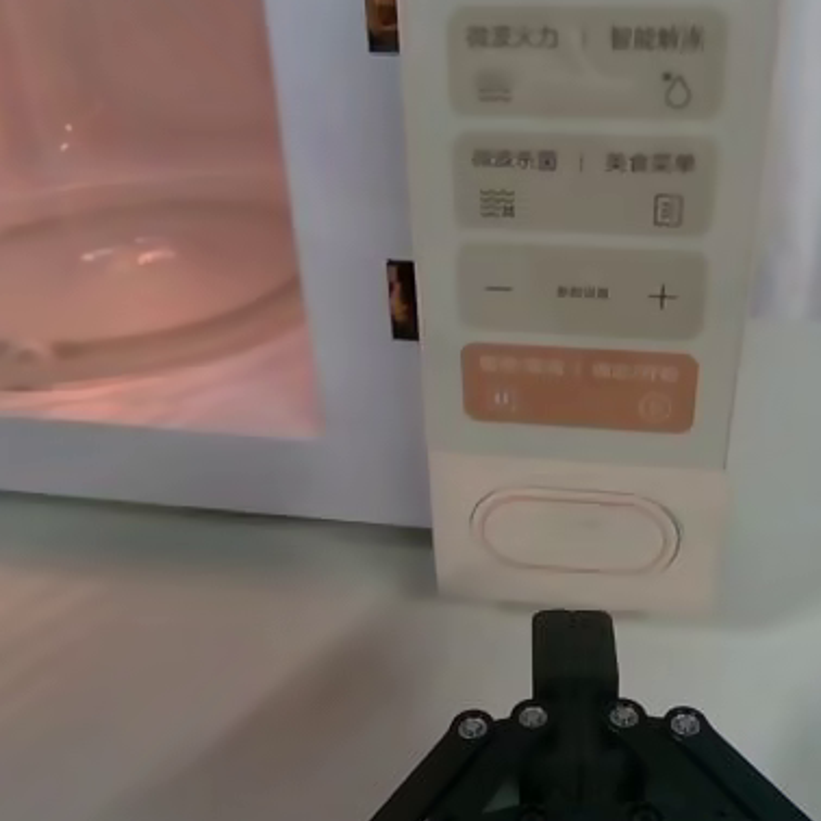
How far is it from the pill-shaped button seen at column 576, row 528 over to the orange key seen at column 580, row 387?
46 mm
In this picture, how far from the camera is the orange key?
216 mm
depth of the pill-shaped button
237 mm
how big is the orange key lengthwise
59 mm
